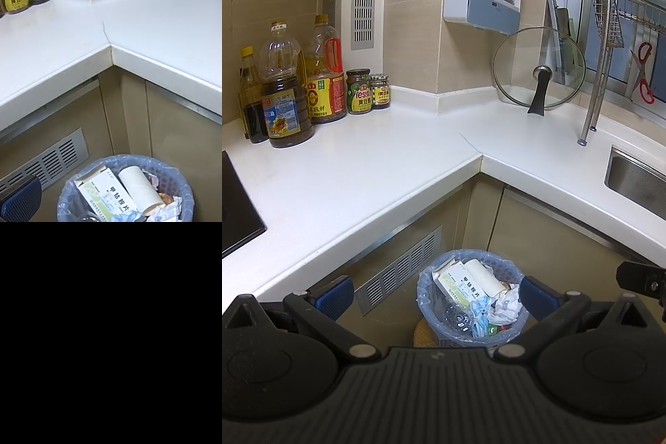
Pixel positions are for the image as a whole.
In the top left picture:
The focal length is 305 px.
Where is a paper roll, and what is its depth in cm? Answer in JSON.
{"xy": [139, 187], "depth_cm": 55.2}
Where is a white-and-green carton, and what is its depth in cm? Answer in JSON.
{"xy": [105, 197], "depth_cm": 52.8}
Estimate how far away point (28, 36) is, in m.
0.57
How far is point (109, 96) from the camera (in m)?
0.56
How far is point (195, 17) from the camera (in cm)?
55.0
